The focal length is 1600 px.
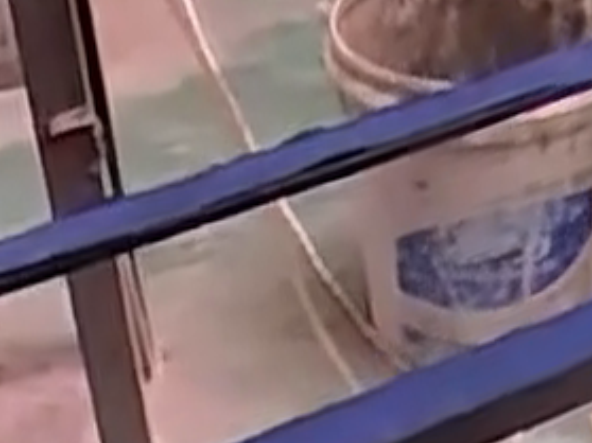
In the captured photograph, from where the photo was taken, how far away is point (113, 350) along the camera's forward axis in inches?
67.14

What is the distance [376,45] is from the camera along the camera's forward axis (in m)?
1.669

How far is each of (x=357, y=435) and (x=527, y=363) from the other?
71mm

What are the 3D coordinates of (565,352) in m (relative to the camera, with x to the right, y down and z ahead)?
(0.105, 0.052, 0.622)

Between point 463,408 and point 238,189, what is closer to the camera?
point 463,408

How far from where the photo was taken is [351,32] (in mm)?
1650

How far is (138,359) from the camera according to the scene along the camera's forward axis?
1.717 m

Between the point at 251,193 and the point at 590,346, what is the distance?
197 mm

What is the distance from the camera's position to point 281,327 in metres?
1.818

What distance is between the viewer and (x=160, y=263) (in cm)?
177.6

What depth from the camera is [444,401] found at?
1.983 feet

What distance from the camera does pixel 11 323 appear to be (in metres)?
1.744

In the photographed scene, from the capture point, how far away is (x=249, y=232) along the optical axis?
1686mm

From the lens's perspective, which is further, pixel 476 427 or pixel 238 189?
pixel 238 189

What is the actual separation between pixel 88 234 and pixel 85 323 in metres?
0.953

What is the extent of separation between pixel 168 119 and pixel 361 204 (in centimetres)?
66.6

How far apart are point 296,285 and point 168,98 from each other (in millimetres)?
520

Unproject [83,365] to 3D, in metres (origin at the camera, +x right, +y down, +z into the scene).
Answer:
(-0.223, 0.152, 1.757)

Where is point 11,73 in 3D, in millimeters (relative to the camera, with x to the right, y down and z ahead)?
(-388, -205, 2254)

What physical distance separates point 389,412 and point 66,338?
46.34 inches
